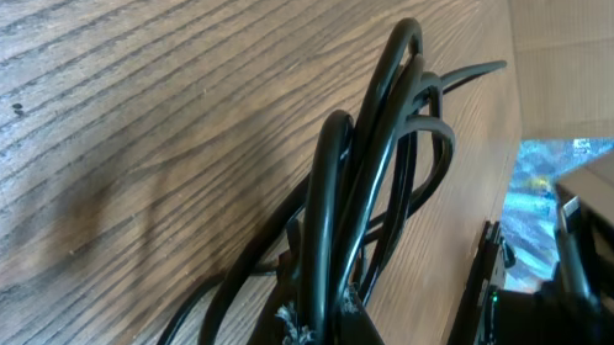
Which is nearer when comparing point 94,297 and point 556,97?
point 94,297

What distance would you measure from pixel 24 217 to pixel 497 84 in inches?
28.12

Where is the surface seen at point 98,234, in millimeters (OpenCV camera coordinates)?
(-73, 22, 144)

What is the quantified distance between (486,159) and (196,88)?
0.543m

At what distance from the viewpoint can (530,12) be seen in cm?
75.9

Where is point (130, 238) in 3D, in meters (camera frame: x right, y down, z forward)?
(-0.066, 0.025, 0.154)

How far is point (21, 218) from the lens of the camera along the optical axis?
0.414 feet

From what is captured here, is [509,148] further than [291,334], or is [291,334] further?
[509,148]

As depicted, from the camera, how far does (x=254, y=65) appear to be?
0.206m

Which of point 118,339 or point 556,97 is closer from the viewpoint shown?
point 118,339

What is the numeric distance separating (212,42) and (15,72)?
0.266ft

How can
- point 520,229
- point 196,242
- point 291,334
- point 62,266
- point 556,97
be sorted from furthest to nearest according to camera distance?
1. point 520,229
2. point 556,97
3. point 196,242
4. point 62,266
5. point 291,334

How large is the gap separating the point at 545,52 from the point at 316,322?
905 millimetres

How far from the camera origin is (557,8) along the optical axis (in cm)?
73.2

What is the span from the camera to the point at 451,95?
1.555ft

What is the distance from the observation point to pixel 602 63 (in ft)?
2.451

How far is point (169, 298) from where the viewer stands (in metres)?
0.168

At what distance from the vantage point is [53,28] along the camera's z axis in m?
0.132

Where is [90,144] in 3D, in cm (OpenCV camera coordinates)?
(-7.5, -1.0, 14.2)

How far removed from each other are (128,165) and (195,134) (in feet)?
0.110

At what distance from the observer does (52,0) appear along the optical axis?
132 mm

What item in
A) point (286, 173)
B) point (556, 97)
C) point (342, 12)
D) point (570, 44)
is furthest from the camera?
point (556, 97)

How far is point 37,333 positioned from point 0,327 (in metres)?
0.011
